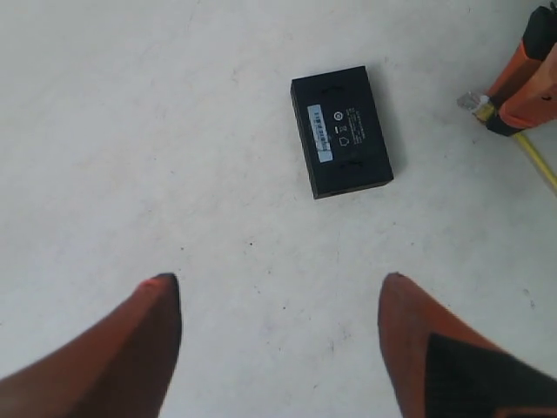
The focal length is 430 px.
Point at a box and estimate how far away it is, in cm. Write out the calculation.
Location: (341, 131)
Endpoints: (327, 73), (354, 191)
Span in pixels = √((354 - 327)² + (191 - 73)²) = 121 px
Real span ≈ 8.4 cm
Depth = focal length · real span / span in pixels = 430 · 8.4 / 121 = 29.9 cm
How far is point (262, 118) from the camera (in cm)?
31.3
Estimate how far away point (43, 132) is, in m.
0.309
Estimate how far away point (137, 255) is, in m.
0.295
